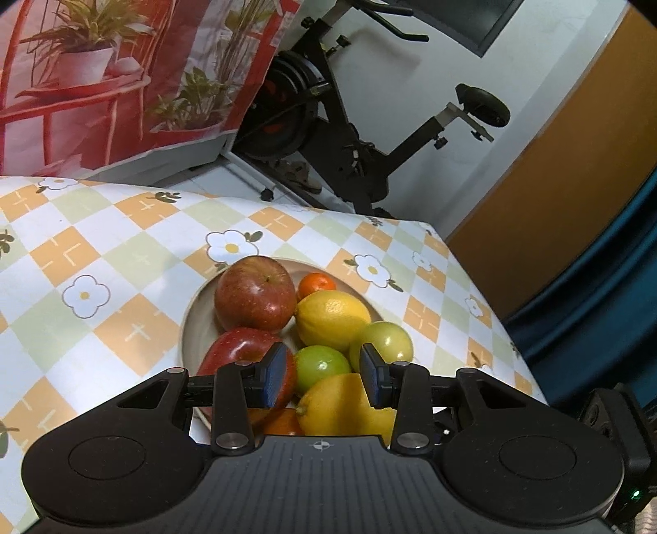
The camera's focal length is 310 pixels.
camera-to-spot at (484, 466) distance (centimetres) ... 4.8
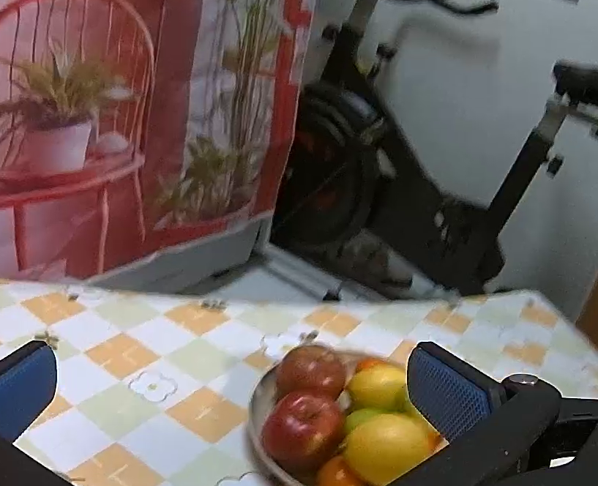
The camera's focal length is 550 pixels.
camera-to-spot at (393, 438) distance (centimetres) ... 36.5
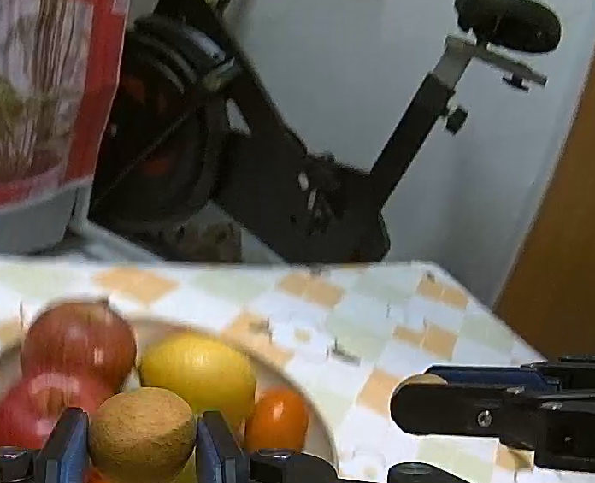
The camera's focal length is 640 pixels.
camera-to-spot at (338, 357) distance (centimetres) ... 47.0
